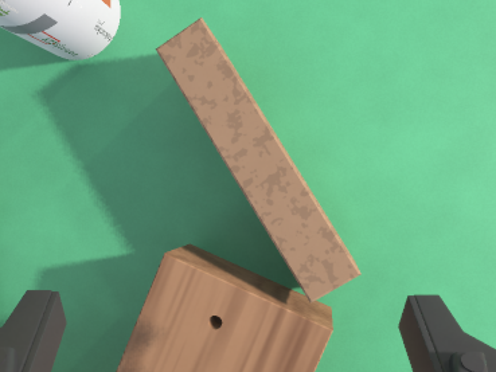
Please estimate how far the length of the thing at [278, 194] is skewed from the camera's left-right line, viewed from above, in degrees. 58
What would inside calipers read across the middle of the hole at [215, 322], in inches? 0.2
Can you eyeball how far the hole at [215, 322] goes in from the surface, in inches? 0.4
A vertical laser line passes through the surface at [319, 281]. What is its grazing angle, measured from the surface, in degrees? 90
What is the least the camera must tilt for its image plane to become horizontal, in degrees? 8
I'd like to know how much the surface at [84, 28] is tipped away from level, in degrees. 89
